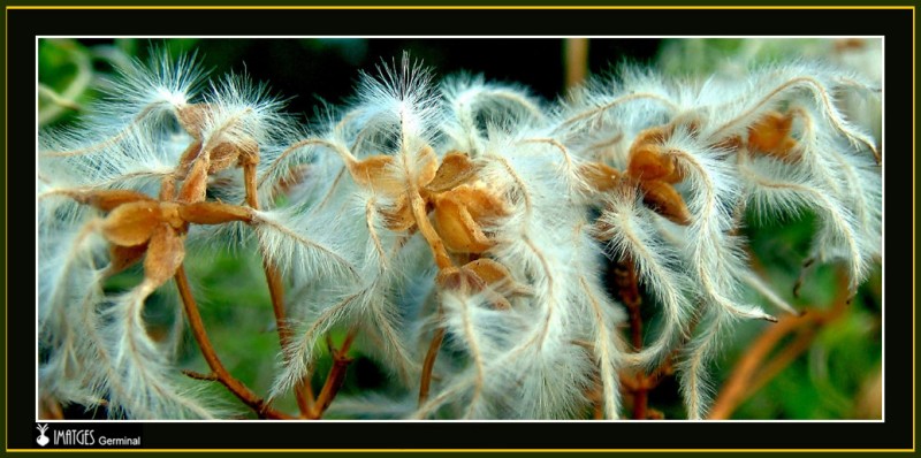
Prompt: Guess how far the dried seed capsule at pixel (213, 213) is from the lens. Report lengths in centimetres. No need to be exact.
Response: about 10 centimetres

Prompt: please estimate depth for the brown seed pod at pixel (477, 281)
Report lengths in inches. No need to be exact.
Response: about 4 inches

